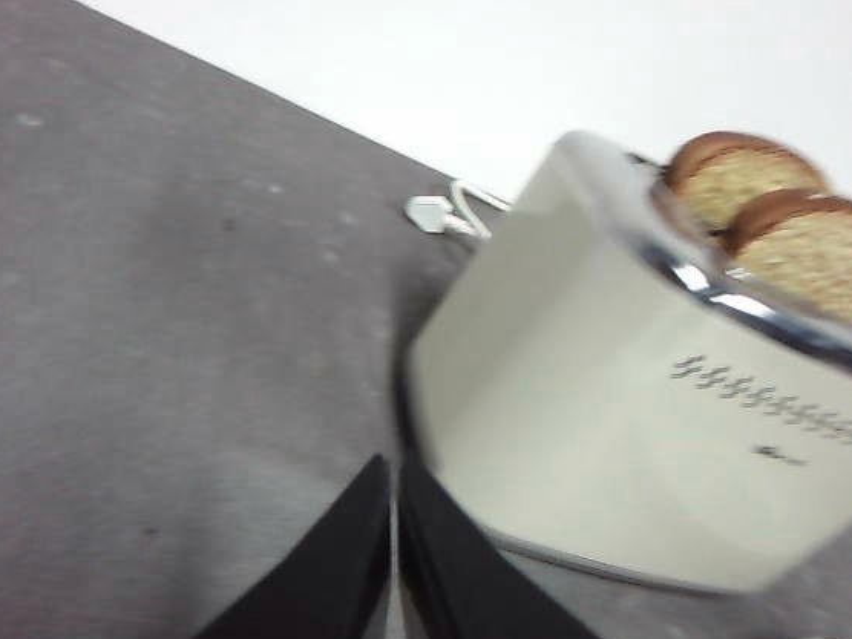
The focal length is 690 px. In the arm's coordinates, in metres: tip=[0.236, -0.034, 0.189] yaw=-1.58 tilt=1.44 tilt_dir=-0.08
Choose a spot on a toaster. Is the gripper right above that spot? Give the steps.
Toaster: at (613, 412)
Going straight down, the gripper lands: below the image
Gap right in the image ~ 0.130 m
Gap up in the image ~ 0.148 m
Image right, in the arm's axes = (cos(yaw), sin(yaw)) = (cos(-1.58), sin(-1.58)) = (-0.009, -1.000)
Image up, in the arm's axes = (-sin(yaw), cos(yaw)) = (1.000, -0.009)
Move = gap right * image right + gap up * image up = 0.130 * (-0.009, -1.000) + 0.148 * (1.000, -0.009) = (0.147, -0.131) m
Target = tip + move = (0.236, -0.034) + (0.147, -0.131) = (0.383, -0.165) m
Distance to move = sqrt(0.147**2 + (-0.131)**2) = 0.197 m
Lined up (within 0.02 m)? 0.197 >= 0.02, so no
